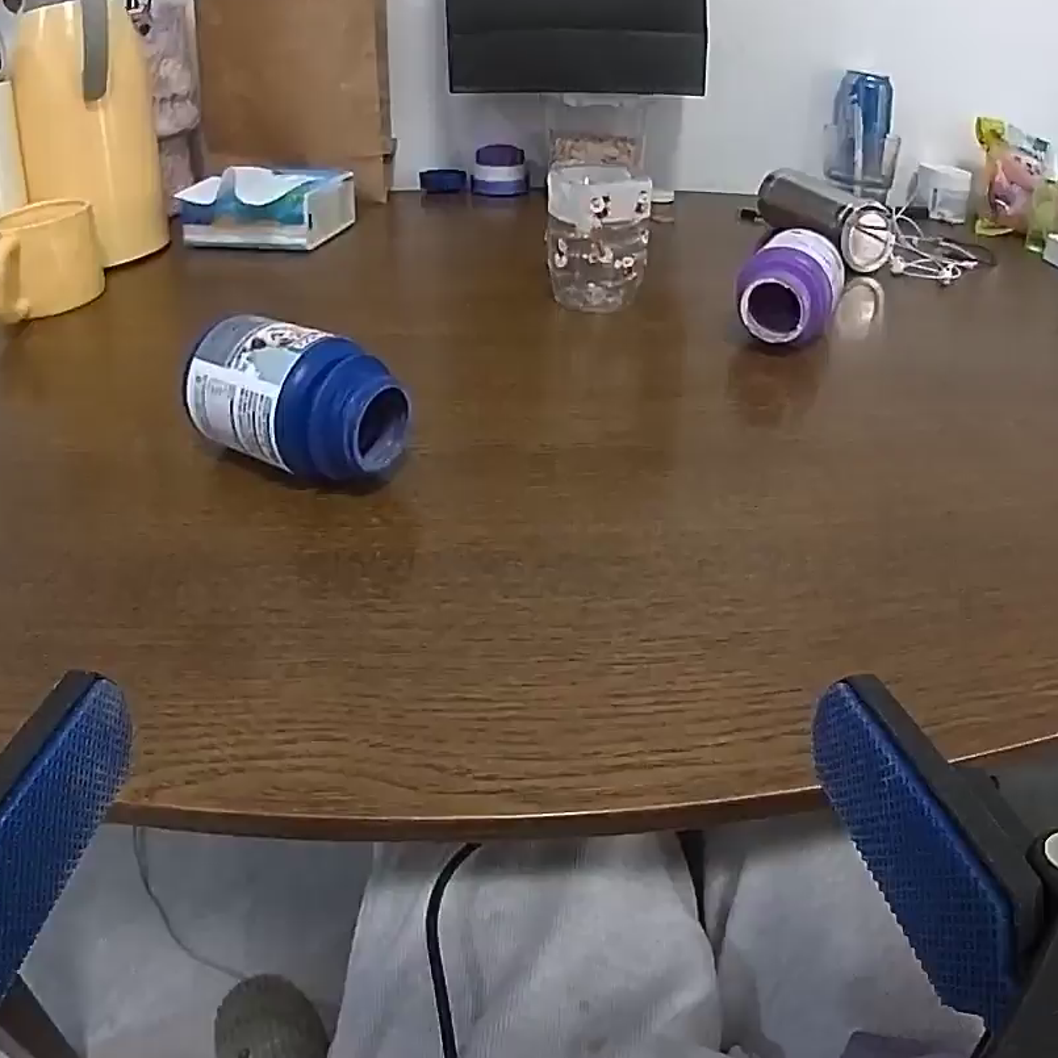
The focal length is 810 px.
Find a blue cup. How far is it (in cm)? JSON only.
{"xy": [299, 413], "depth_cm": 32.4}
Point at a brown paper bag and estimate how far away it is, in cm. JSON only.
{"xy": [295, 69], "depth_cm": 78.0}
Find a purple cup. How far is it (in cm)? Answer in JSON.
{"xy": [791, 285], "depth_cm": 44.5}
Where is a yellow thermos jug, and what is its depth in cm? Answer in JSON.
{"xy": [88, 134], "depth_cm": 60.3}
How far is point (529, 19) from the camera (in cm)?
69.8
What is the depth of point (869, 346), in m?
0.495
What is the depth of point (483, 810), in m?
0.212
